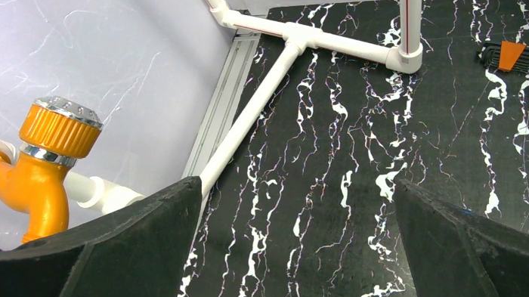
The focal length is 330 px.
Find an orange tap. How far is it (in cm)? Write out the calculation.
Position in the image: (61, 126)
Opposite edges: (19, 210), (58, 96)
Size in the image = sqrt((58 - 19)**2 + (210 - 96)**2) = 120 px
Physical size ~ 6.9 cm
Distance = focal length * physical size / size in the image = 330 * 6.9 / 120 = 19.0 cm
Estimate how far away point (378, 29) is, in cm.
55.2
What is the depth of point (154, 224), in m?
0.103
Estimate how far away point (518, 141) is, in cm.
41.0
